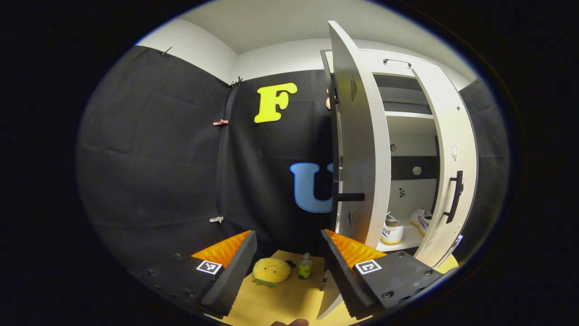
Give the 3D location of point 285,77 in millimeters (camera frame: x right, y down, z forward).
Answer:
(-26, -712, 876)

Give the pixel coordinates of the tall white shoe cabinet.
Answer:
(398,72)

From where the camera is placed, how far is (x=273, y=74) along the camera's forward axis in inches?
35.86

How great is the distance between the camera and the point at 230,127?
91.4 centimetres

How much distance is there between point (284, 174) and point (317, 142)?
28.3 cm

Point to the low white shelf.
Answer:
(405,242)

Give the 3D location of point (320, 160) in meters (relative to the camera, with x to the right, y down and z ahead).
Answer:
(0.178, -0.021, 0.797)

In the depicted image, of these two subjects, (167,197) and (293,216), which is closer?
(167,197)

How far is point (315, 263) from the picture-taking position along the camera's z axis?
587 millimetres

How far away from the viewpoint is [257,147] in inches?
35.09

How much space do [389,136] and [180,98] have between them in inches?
43.44

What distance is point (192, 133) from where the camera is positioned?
682mm

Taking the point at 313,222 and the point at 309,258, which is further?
the point at 313,222

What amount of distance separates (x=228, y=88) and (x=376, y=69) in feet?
3.524

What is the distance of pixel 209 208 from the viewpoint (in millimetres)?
744

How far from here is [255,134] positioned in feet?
2.960

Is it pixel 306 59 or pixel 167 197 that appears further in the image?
pixel 306 59

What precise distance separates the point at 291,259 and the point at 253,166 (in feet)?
2.340

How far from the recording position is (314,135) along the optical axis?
807mm
